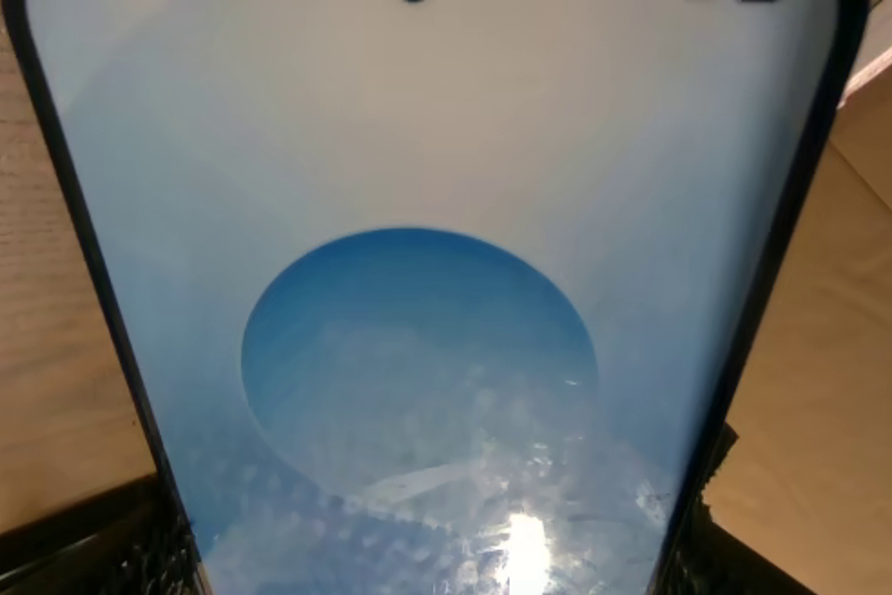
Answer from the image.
sideways offset the phone at (436, 205) vs gripper
Measure in cm.
Answer: right by 0.2 cm
